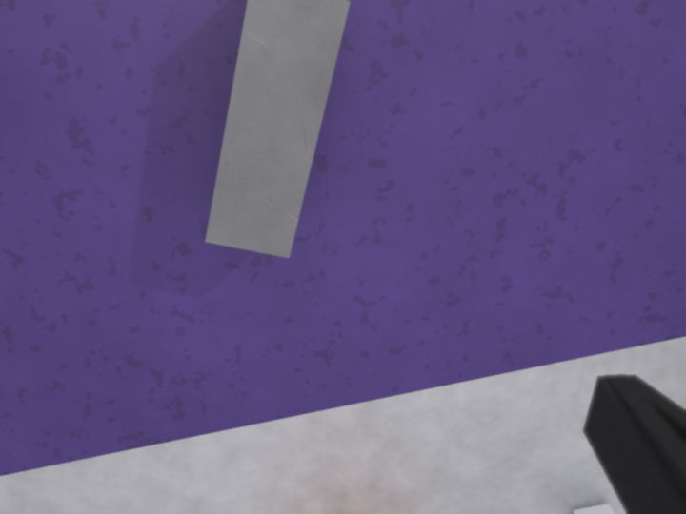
Looking at this photo, what's the depth of the surface at [208, 111]? Reply in plain English.
The distance between the camera and the surface at [208, 111] comes out to 28.7 centimetres.
Looking at this photo, what's the depth of the surface at [612, 223]? Reply in plain English.
The distance between the camera and the surface at [612, 223] comes out to 32.6 centimetres.
Looking at this photo, what's the depth of the block at pixel [274, 121]? Reply in plain English.
The distance between the camera and the block at pixel [274, 121] comes out to 24.6 centimetres.
Looking at this photo, what's the depth of the surface at [249, 471]? Reply in plain English.
The distance between the camera and the surface at [249, 471] comes out to 117.9 centimetres.
Looking at this photo, what's the depth of the surface at [353, 112]? Reply in plain English.
The distance between the camera and the surface at [353, 112] comes out to 29.2 centimetres.
